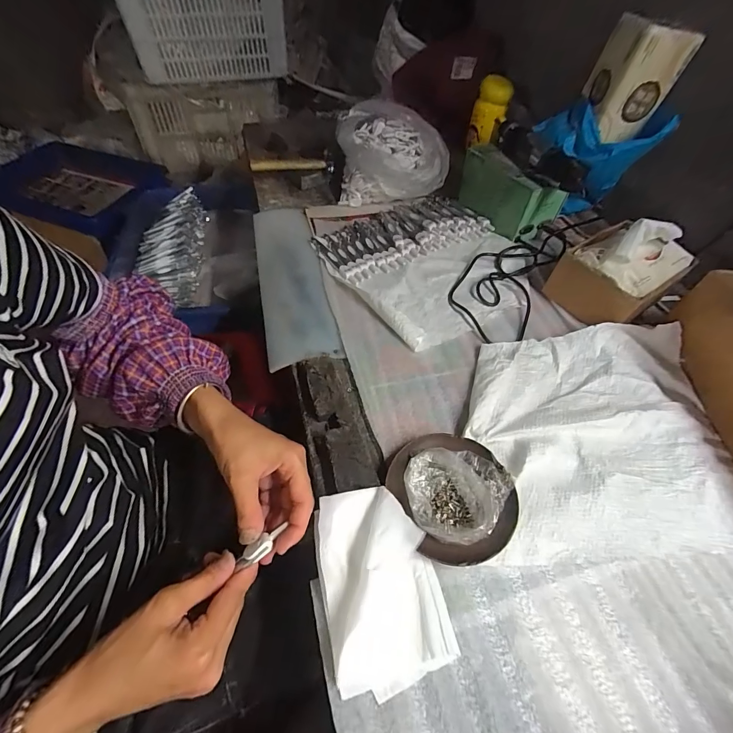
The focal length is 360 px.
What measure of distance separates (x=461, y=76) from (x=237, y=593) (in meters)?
1.053

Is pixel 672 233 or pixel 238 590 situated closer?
pixel 238 590

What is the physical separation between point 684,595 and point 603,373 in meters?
0.223

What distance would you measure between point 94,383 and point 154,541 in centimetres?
17.2

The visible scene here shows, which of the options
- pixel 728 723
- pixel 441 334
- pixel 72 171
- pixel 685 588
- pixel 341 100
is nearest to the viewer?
pixel 728 723

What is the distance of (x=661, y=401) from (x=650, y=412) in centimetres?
2.6

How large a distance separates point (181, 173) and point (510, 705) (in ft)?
4.902

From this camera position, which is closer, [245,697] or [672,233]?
[245,697]

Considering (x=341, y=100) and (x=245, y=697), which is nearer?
(x=245, y=697)

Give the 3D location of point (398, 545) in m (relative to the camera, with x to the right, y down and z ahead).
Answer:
(0.026, 0.147, 0.297)

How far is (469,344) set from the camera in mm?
463

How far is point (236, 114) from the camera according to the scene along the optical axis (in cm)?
112.2

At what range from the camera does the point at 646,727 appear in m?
0.254

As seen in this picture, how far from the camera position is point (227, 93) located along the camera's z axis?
1073mm

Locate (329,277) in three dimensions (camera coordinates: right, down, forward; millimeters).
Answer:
(-54, -128, 527)

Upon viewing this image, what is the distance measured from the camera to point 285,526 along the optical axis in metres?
0.309

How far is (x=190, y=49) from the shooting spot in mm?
963

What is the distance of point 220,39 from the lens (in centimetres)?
96.4

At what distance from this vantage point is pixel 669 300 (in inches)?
20.99

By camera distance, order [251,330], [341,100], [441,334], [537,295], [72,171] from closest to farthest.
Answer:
[441,334] → [537,295] → [251,330] → [72,171] → [341,100]

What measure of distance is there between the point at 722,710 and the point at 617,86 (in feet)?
2.311

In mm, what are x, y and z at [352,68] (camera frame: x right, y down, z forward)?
(-44, -980, 1195)

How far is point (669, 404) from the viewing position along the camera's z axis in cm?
39.6
